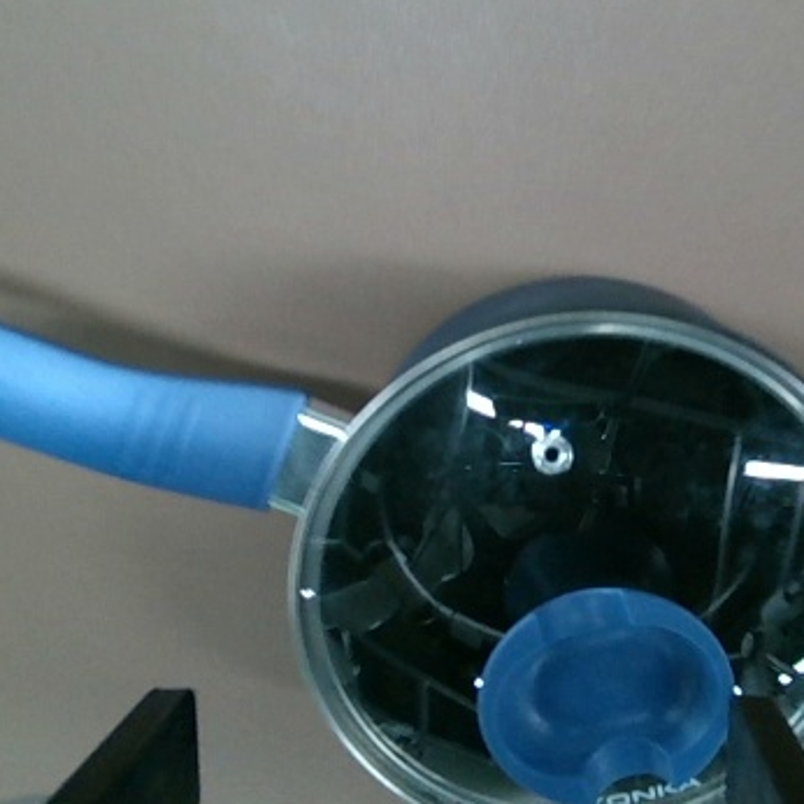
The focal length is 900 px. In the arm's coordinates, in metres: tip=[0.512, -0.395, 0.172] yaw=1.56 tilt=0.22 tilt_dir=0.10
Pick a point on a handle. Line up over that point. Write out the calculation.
Handle: pixel (207, 440)
Where the gripper would land: (478, 465)
Gap right in the picture ≈ -0.075 m
Gap up in the picture ≈ 0.015 m
Picture right, in the arm's axes = (cos(yaw), sin(yaw)) = (cos(1.56), sin(1.56)) = (0.011, 1.000)
Picture up, in the arm's axes = (-sin(yaw), cos(yaw)) = (-1.000, 0.011)
Move = gap right · picture right + gap up · picture up = -0.075 · (0.011, 1.000) + 0.015 · (-1.000, 0.011) = (-0.016, -0.075) m
Goal = tip + move = (0.512, -0.395) + (-0.016, -0.075) = (0.496, -0.470) m
Length of the move = √((-0.016)² + (-0.075)²) = 0.077 m
Lined up already (within 0.02 m)? 0.077 ≥ 0.02, so no
